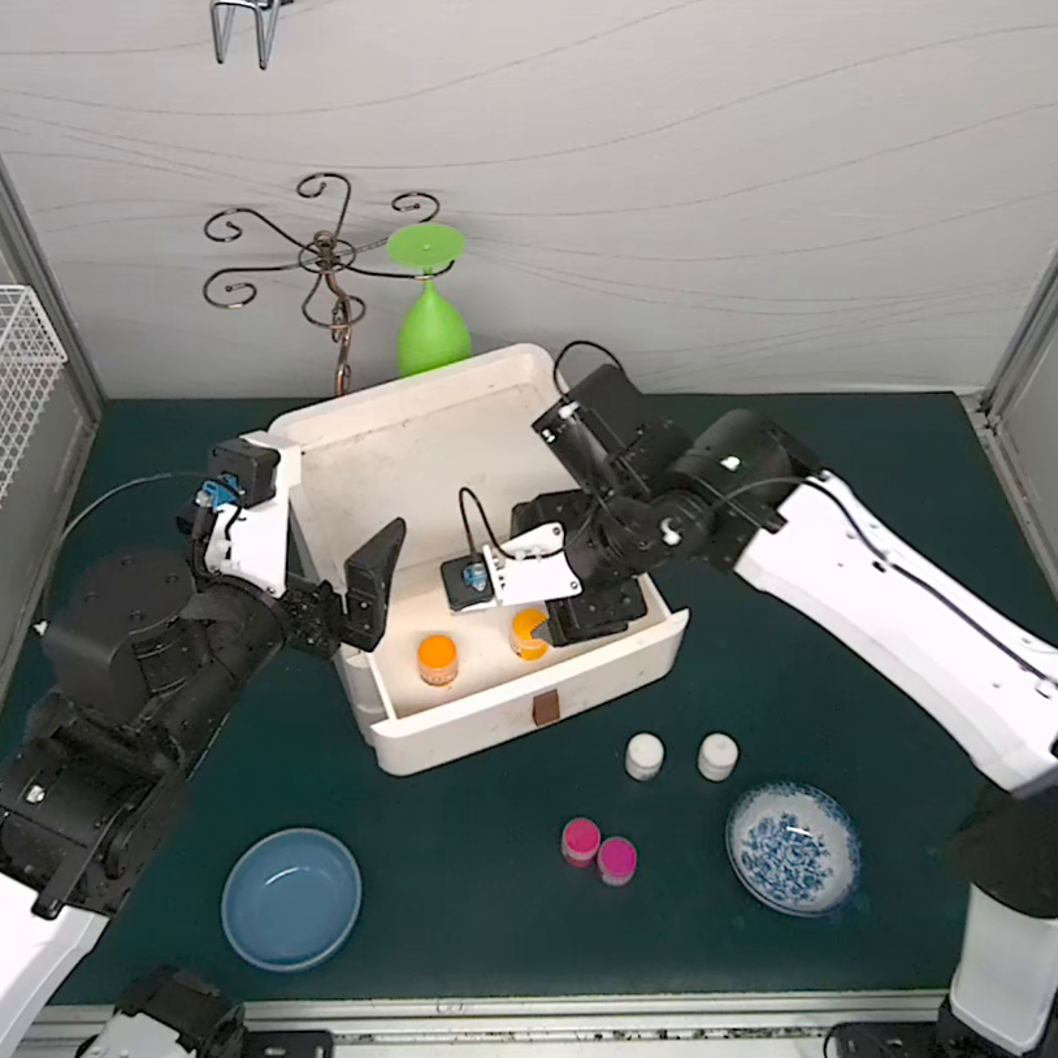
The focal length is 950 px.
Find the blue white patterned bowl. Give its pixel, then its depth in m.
(796, 853), 0.860 m
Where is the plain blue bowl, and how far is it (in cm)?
(296, 893), 80.6 cm
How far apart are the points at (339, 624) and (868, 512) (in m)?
0.319
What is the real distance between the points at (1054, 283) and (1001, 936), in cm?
82.5
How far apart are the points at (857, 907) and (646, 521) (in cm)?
50.5
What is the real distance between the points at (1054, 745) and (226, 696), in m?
0.427
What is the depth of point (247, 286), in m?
0.870
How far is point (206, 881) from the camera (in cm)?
81.3
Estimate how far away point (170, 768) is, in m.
0.485
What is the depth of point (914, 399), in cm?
123.5
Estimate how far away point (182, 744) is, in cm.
50.6
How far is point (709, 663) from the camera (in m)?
0.823
